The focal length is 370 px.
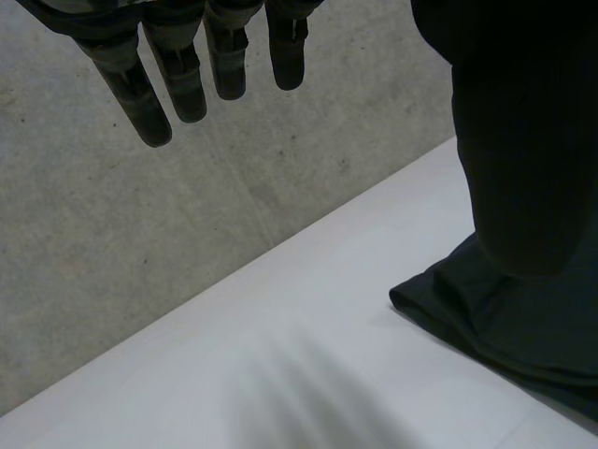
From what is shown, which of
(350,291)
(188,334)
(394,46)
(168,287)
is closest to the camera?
(350,291)

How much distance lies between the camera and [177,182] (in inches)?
25.01

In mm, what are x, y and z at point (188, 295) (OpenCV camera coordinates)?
(-201, 122, 660)

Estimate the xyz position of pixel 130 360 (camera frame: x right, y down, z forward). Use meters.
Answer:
(-0.250, 0.196, 0.536)

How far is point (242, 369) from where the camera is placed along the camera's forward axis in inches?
15.07

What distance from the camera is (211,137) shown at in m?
0.650

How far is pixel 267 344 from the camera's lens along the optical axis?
404mm

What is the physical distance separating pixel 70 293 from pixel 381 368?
0.528 m

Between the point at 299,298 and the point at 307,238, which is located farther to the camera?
the point at 307,238

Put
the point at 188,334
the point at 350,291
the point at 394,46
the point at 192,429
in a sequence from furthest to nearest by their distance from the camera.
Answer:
1. the point at 394,46
2. the point at 188,334
3. the point at 350,291
4. the point at 192,429

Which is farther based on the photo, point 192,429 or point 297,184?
point 297,184

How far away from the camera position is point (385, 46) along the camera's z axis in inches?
30.14

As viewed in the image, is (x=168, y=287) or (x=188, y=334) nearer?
(x=188, y=334)

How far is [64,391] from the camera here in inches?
21.52

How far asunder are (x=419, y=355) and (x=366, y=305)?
0.326 ft

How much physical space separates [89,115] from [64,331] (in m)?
0.350

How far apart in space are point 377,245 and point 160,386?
1.061 feet

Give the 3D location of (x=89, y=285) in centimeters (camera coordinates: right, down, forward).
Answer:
(-34.6, 9.6, 59.9)

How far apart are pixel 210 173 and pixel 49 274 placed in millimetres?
302

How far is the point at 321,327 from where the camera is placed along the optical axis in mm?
385

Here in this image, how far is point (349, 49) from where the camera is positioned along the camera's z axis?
0.735m

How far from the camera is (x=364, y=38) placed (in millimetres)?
746

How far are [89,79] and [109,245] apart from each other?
0.264 m
